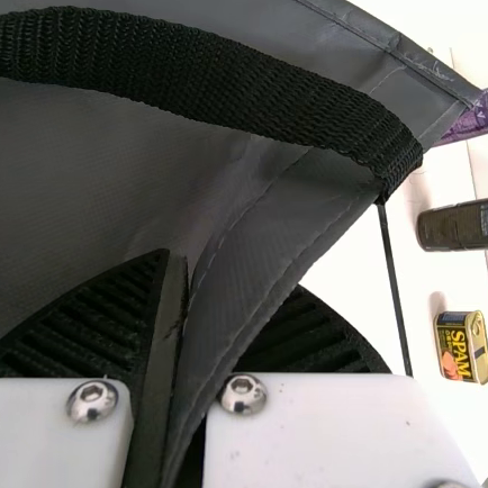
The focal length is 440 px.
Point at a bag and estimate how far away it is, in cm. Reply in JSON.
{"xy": [182, 145], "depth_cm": 22.0}
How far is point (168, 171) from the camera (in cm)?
21.7
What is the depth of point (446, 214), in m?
0.591
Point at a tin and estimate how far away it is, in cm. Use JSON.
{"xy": [462, 342], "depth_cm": 58.8}
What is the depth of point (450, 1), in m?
0.610
